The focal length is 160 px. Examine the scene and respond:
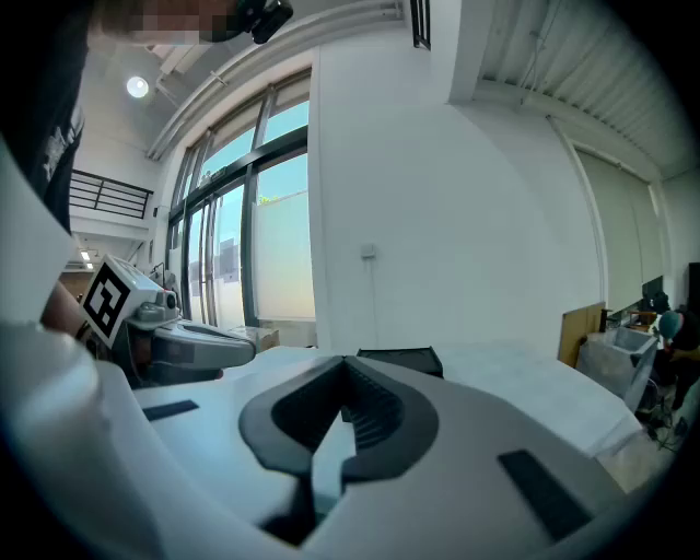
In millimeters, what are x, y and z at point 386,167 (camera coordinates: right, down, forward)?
(231, -694, 924)

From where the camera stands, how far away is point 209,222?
1.755 metres

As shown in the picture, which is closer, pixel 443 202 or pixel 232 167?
pixel 443 202

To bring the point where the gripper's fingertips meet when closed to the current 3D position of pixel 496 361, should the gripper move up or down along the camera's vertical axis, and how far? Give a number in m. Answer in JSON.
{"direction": "down", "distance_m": 0.227}

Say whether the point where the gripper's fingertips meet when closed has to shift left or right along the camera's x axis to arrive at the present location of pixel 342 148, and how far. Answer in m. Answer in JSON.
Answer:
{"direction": "left", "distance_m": 0.044}

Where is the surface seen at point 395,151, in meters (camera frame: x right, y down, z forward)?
(0.296, -0.822, 0.907)

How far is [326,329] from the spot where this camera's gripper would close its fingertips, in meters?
0.937

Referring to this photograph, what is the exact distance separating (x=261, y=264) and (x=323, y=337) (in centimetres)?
103.8

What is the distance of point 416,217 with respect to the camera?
0.881 metres

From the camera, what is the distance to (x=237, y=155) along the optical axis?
1.728 meters

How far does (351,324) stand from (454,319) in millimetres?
592

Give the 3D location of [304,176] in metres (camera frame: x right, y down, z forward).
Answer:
(-0.449, -0.999, 1.461)

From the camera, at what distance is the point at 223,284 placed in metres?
1.676

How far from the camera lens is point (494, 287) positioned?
2.477ft

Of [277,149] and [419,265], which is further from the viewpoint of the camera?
[277,149]

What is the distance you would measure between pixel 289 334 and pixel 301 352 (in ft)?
3.045

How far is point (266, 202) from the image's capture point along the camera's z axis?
1.555 m

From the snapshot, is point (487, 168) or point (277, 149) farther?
point (277, 149)

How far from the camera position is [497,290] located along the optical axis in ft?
2.463

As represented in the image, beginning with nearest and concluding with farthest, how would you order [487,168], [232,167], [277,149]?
1. [487,168]
2. [277,149]
3. [232,167]

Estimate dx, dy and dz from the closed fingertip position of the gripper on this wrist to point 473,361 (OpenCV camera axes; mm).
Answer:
(425, 233, 345)

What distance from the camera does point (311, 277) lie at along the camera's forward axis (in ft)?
4.578

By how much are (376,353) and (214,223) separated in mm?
2428

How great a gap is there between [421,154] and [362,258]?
2.556ft

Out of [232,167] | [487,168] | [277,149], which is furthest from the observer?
[232,167]

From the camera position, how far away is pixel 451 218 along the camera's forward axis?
2.710 ft

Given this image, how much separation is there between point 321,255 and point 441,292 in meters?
0.736
